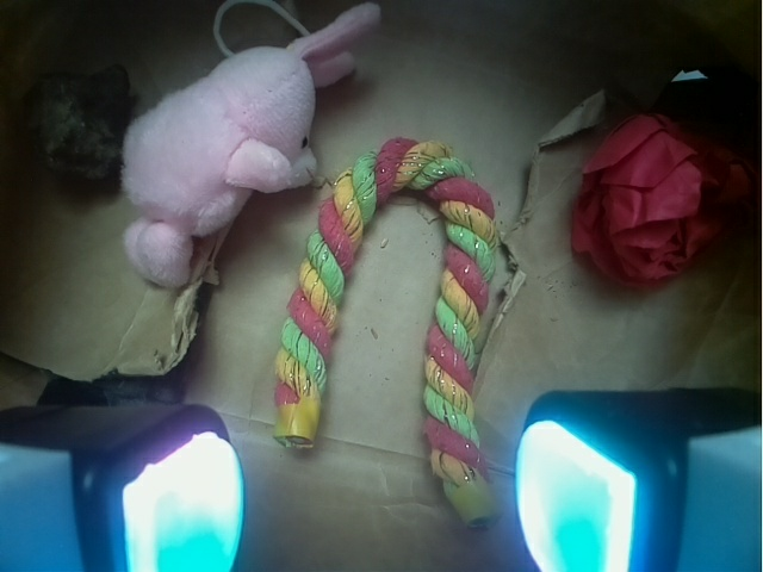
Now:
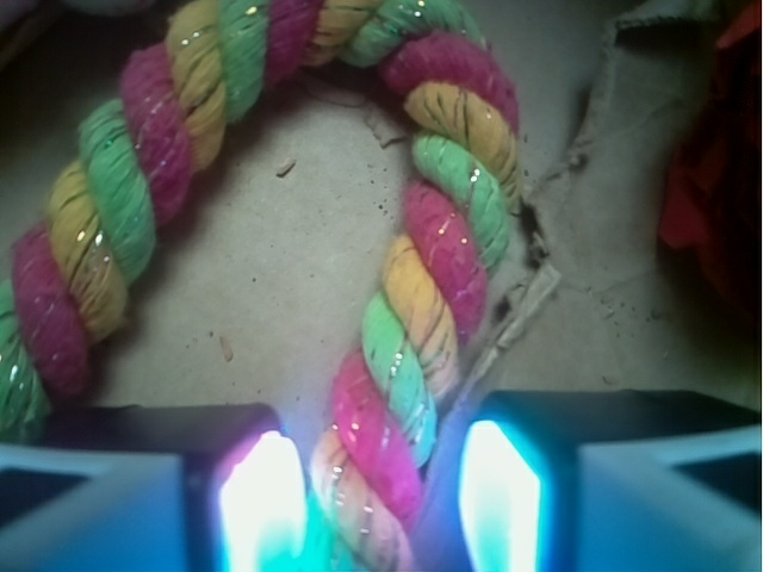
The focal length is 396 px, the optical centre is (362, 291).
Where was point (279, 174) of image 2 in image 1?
[382, 246]
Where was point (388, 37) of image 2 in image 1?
[429, 182]
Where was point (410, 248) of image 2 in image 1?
[453, 278]
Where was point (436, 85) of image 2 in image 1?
[454, 202]
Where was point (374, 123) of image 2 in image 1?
[423, 212]
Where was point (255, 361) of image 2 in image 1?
[389, 336]
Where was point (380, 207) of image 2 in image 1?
[432, 254]
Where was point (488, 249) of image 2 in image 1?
[486, 273]
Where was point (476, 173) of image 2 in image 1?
[477, 243]
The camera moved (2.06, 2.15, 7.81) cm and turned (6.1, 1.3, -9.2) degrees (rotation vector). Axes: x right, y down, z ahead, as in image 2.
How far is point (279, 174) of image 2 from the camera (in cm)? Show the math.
In image 1: (382, 246)
Lens distortion: small
With the camera's turn undone = (382, 246) rotated by (-6.1, -1.3, 9.2) degrees = (376, 291)
Disparity in y = 291 - 174 = 117 px
Pixels from centre = 291 - 291 = 0 px
Depth = (focal length * move down - pixels from centre * move ahead) / disparity = (396 * 2.15 - 0 * 7.81) / 117 = (851.4 - 0) / 117 = 851.4 / 117 = 7.3 cm
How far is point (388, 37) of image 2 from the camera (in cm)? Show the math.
In image 1: (429, 182)
Lens distortion: too large to triangulate
Depth ~ 6.2 cm
